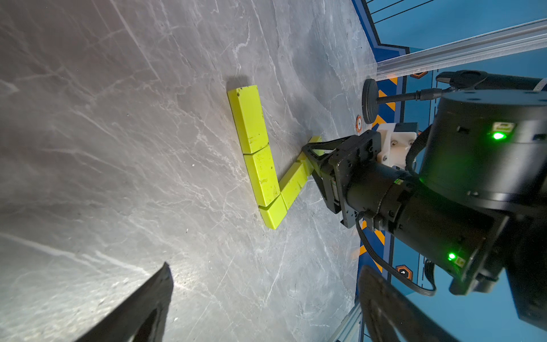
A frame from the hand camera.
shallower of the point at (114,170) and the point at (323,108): point at (114,170)
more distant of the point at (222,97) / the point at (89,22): point at (222,97)
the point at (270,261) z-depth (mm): 256
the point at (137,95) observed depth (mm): 130
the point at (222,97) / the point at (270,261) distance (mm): 200
